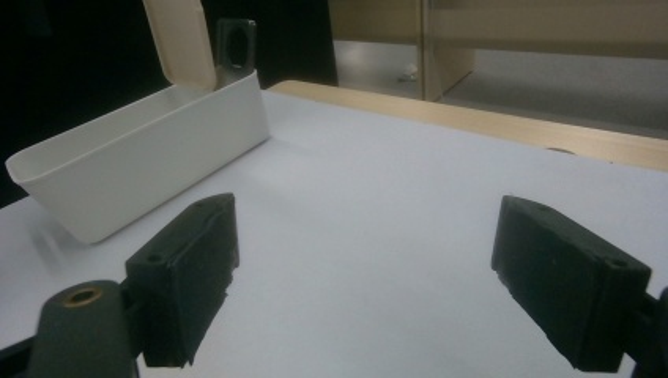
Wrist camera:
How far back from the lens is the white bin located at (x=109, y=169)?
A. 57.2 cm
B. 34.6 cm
B. 34.6 cm
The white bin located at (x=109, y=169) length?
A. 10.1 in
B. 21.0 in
A. 10.1 in
